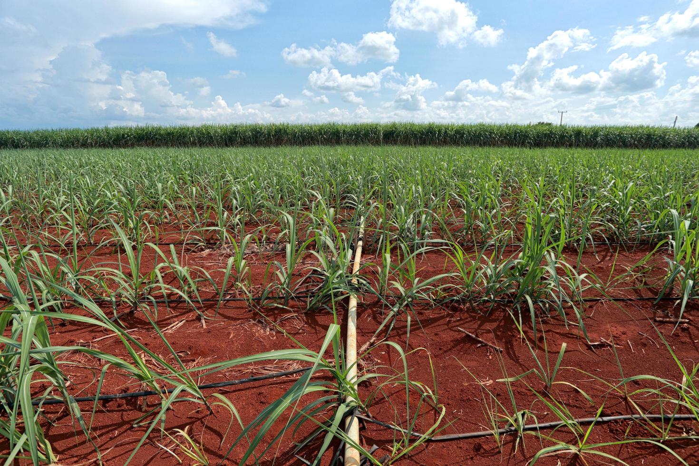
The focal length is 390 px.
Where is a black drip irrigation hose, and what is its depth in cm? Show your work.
Pixel: (169, 390)
Edge pixels: (33, 404), (310, 369)
Apparent size = √((310 − 33)² + (404 − 369)²) = 279 px
Actual size ≈ 150.5 cm
Depth = focal length × actual size ÷ apparent size = 390 × 150.5 ÷ 279 = 210.4 cm
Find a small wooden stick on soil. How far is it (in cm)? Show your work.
Pixel: (480, 340)
Edge pixels: (456, 327), (502, 351)
Apparent size = √((502 − 456)² + (351 − 327)²) = 52 px
Actual size ≈ 32.9 cm
Depth = focal length × actual size ÷ apparent size = 390 × 32.9 ÷ 52 = 246.8 cm
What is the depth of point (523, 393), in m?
2.157
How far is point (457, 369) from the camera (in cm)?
233.4
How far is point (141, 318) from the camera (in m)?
2.851
